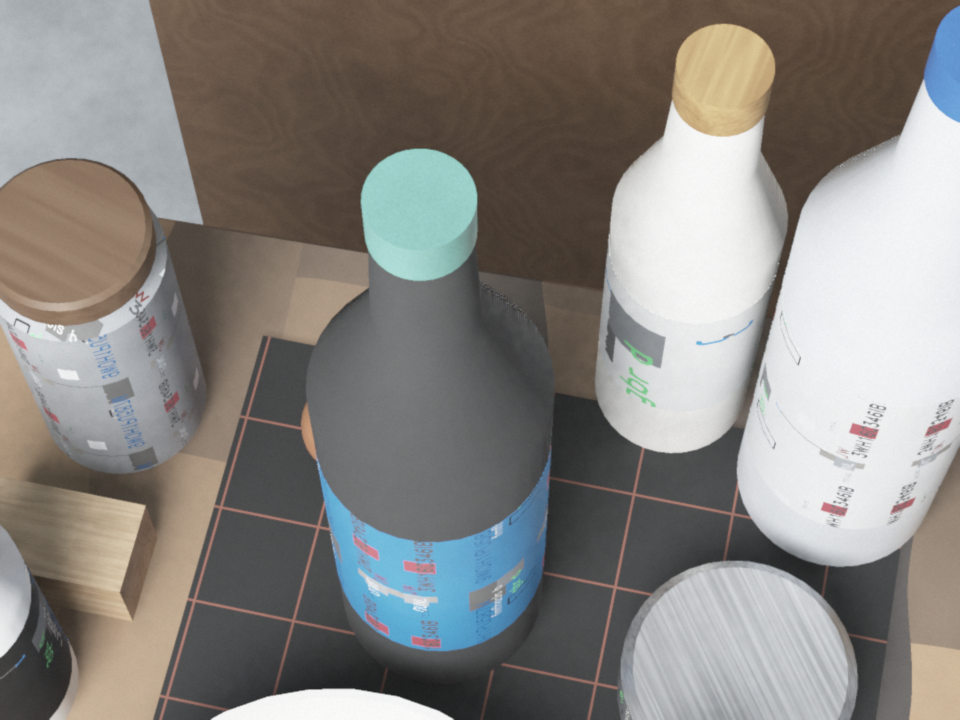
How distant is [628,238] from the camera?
749mm

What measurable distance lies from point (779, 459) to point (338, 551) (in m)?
0.162

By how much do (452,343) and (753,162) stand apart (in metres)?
0.141

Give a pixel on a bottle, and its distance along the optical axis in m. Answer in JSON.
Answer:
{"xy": [433, 436], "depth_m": 0.647}

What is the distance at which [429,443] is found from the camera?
0.649 meters

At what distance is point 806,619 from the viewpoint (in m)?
0.806

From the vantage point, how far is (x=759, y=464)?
820 millimetres

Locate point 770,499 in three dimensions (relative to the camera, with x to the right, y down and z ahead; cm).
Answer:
(10.8, 5.2, 82.8)

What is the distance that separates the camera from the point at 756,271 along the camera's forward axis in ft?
2.453

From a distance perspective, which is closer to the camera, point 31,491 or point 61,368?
point 61,368

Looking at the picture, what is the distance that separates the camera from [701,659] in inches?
31.47

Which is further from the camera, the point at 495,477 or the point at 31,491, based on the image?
the point at 31,491

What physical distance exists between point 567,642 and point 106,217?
0.237 m

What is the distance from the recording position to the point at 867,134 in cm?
135.3

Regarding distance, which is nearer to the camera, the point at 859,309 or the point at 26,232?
the point at 859,309

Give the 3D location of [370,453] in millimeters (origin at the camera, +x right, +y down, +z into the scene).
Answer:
(-32, 28, 658)

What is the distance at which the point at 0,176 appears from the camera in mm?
1854

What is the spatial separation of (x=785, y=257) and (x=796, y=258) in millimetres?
818
